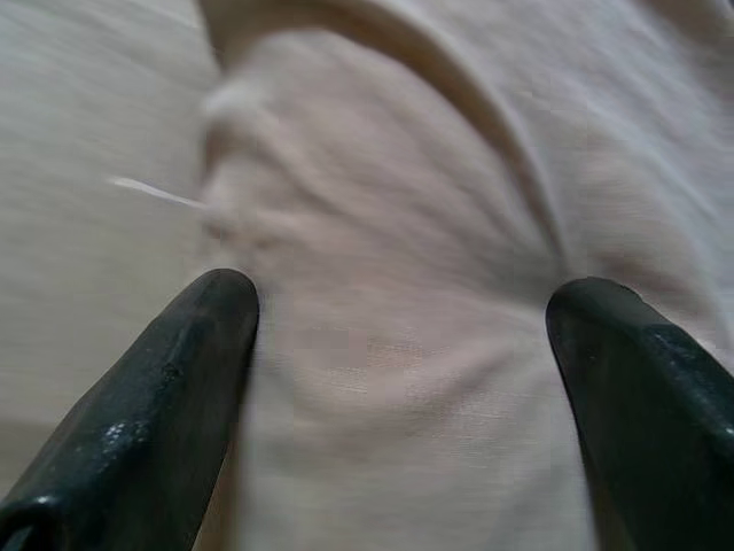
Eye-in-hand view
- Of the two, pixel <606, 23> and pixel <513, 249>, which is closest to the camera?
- pixel <513, 249>
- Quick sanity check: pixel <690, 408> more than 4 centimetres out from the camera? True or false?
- true
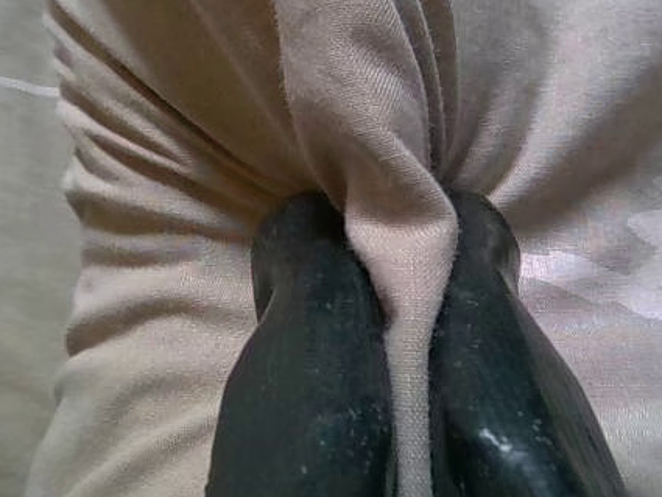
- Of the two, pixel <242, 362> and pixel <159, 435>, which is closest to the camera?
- pixel <242, 362>
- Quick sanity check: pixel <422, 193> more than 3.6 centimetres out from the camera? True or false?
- true
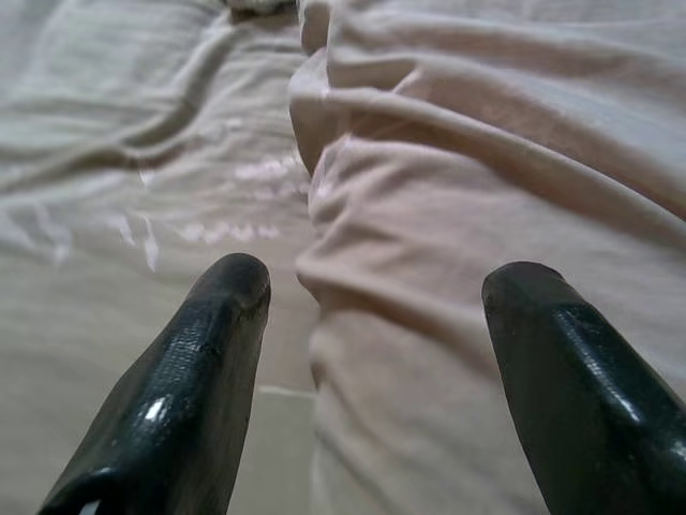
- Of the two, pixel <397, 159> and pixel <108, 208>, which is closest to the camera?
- pixel <397, 159>
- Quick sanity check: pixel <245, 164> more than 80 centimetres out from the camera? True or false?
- false
